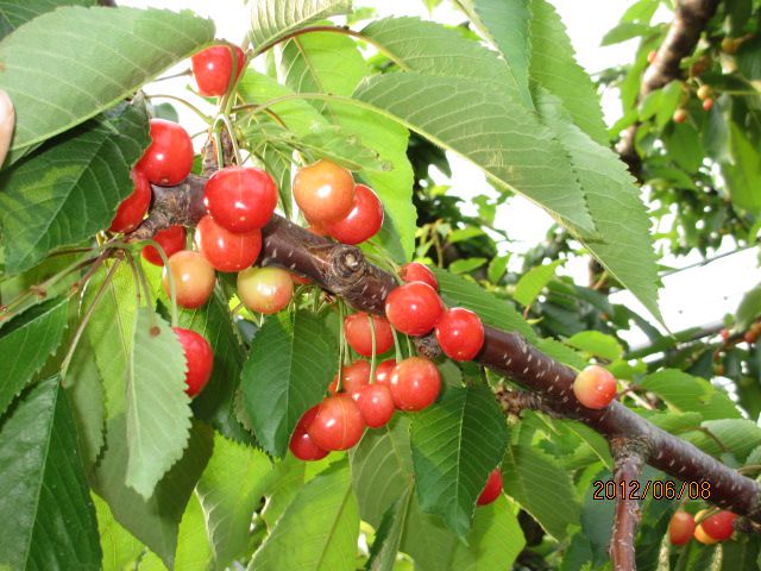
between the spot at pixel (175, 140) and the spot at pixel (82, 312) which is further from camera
the spot at pixel (82, 312)

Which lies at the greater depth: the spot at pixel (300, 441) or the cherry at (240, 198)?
the spot at pixel (300, 441)

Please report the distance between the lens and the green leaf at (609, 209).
39.9 cm

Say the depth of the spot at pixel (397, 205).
46.2 cm

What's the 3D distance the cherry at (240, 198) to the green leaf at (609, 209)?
13.2 cm

